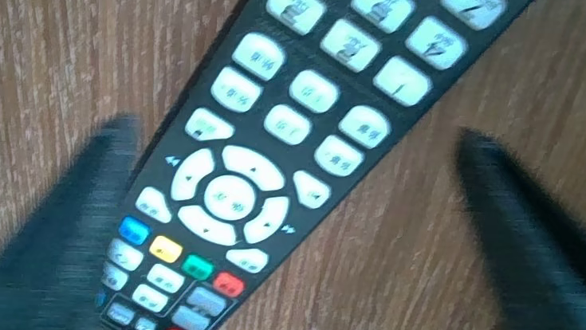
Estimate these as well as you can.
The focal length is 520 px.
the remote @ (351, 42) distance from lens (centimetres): 11
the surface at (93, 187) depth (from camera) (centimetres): 9
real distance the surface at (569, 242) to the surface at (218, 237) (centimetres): 9
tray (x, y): Not in this picture
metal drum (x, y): No metal drum in this image
